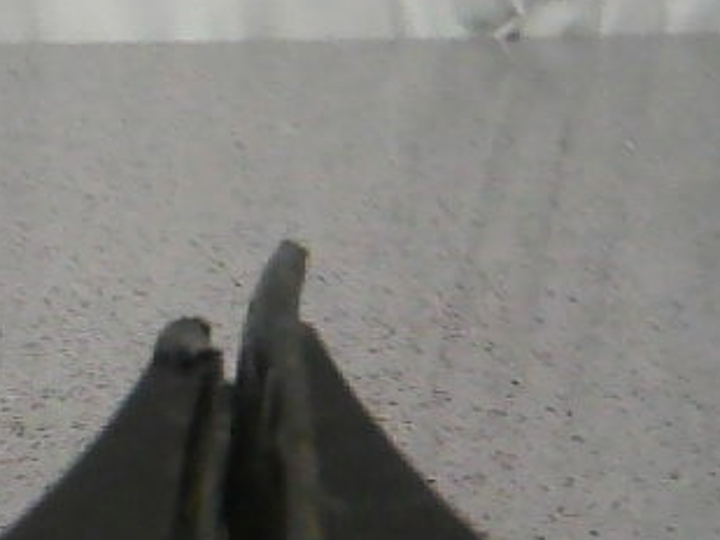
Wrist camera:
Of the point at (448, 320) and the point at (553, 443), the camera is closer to the point at (553, 443).
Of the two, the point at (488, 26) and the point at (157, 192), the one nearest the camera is the point at (157, 192).
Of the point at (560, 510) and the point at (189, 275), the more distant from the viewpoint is the point at (189, 275).
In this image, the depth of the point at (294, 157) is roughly 61 centimetres.
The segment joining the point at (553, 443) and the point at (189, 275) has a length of 17 centimetres.
